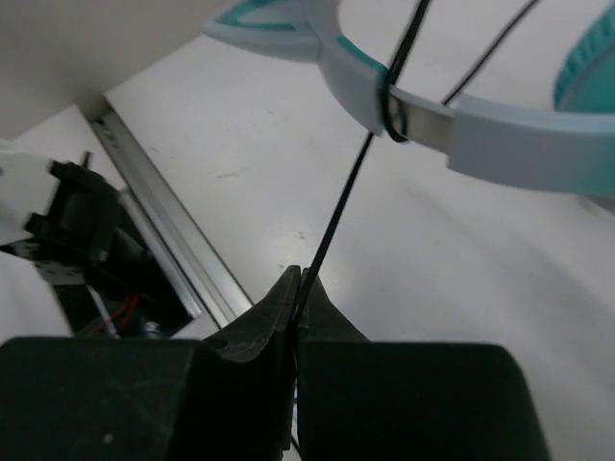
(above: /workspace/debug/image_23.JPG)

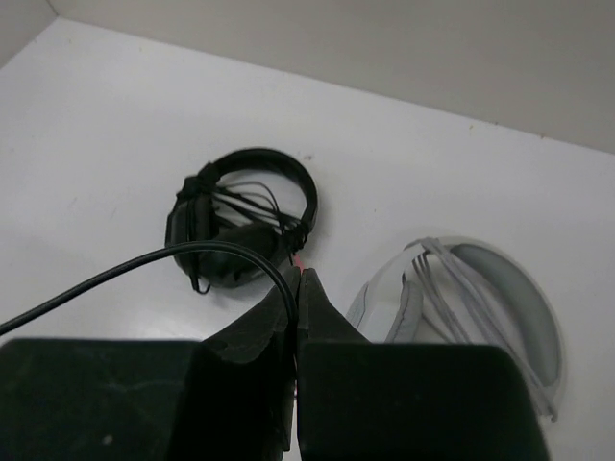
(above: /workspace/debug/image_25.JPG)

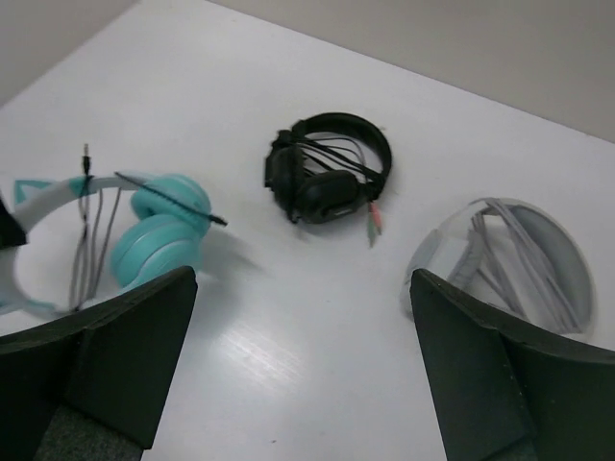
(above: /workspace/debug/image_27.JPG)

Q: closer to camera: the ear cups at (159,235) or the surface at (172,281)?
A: The surface at (172,281).
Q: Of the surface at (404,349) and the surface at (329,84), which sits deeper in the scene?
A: The surface at (329,84).
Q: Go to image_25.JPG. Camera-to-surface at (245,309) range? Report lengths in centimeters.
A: 41.9 cm.
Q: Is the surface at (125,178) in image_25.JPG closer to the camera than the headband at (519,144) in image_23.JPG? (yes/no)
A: No.
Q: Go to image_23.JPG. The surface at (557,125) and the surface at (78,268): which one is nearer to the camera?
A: The surface at (557,125).
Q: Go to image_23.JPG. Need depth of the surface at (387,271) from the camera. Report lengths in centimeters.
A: 38.0 cm.
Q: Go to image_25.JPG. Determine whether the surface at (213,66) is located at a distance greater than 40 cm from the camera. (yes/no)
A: Yes.
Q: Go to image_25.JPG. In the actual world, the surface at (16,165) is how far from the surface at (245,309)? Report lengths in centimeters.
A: 41.1 cm.
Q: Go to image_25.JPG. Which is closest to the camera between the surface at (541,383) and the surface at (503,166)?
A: The surface at (541,383).
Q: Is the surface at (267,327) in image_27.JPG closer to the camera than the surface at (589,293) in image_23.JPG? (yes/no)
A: No.
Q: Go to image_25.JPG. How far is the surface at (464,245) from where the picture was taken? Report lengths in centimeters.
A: 36.8 cm.
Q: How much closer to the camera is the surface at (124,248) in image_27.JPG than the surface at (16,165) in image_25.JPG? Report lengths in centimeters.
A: 19.4 cm.
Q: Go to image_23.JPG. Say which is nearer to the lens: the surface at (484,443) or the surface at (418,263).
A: The surface at (484,443).
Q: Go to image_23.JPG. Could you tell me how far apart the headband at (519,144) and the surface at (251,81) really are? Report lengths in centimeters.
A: 49.6 cm.
